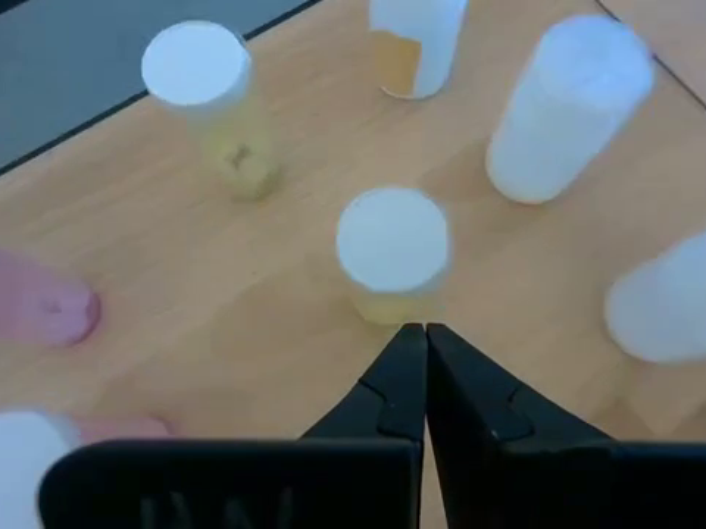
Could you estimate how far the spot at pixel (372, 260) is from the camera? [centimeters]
10.8 cm or so.
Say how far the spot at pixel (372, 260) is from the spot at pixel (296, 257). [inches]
Close to 2.8 in.
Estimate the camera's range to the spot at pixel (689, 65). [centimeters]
Its depth is about 24.3 cm.
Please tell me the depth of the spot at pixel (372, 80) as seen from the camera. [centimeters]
Looks like 19.3 cm.
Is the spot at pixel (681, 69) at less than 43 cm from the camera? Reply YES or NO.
YES
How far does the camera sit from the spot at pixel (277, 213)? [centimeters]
Depth: 17.9 cm.
